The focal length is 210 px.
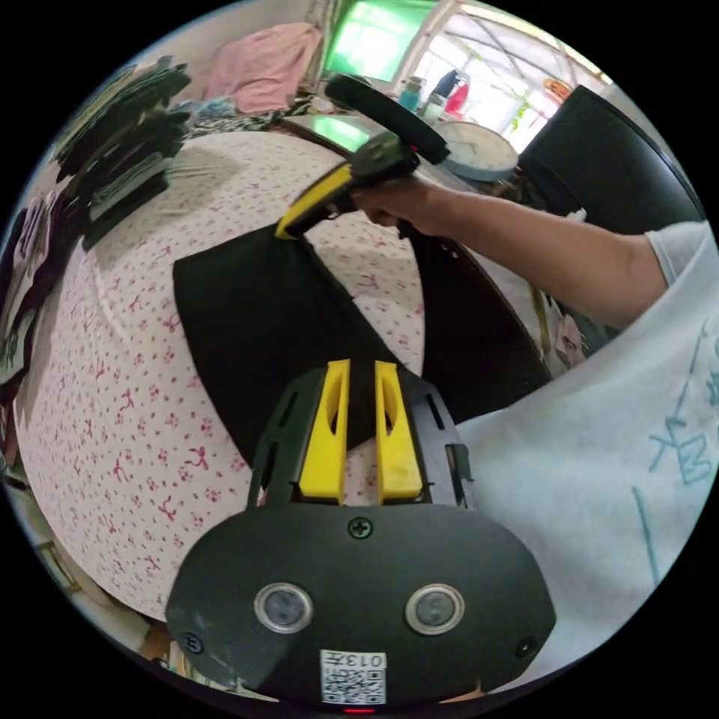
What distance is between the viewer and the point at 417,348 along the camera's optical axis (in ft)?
0.908

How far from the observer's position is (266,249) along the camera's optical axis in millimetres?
248

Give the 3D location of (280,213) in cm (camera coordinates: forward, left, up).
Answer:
(27.8, 13.4, 24.8)

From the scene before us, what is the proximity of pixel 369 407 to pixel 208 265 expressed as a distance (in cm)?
28.4

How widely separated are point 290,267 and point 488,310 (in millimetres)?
353

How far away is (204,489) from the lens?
0.168 metres

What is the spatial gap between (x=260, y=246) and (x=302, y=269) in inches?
3.09

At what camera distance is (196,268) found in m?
0.217

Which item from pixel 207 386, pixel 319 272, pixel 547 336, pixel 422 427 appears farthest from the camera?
pixel 547 336

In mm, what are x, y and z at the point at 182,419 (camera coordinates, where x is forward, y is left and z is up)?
(180, 202, -61)

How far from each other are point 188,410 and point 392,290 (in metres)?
0.304

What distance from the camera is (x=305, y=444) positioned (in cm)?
7.3

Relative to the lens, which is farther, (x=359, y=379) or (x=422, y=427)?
(x=359, y=379)

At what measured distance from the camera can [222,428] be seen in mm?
192

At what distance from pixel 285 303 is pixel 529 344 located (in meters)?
0.424

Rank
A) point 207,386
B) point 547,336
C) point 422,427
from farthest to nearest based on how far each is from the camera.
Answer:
point 547,336
point 207,386
point 422,427

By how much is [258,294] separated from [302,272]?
0.207ft

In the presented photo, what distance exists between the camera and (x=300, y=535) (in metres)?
0.043

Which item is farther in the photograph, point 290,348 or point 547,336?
point 547,336

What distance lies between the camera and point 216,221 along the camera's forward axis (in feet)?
0.810

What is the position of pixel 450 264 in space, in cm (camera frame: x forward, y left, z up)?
(37.4, -17.7, 20.3)

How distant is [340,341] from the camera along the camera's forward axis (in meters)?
0.239

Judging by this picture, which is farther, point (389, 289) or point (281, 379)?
point (389, 289)
